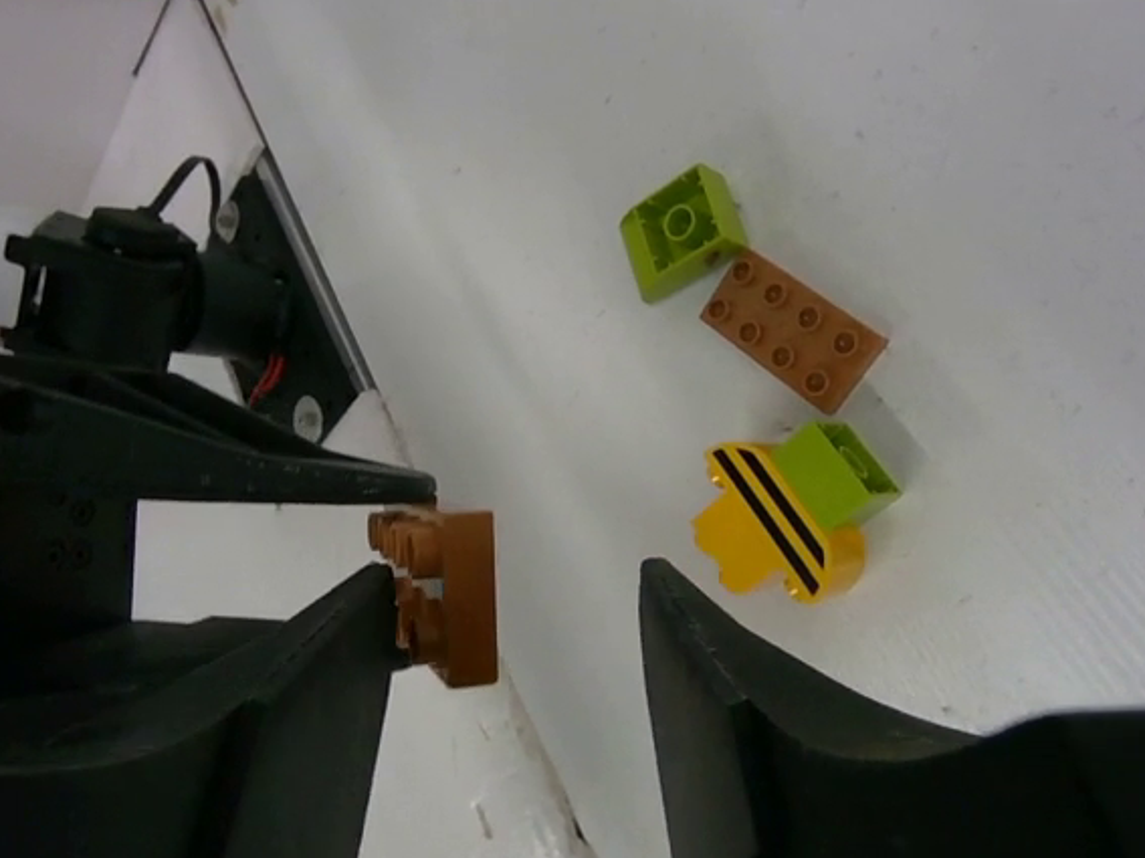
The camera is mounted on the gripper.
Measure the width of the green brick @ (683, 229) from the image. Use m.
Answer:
Approximately 0.044 m.
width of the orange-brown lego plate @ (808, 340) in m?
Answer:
About 0.031 m across.
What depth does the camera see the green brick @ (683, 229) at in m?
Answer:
I'd estimate 0.305 m.
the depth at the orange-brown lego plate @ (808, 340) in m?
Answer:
Looks like 0.278 m.
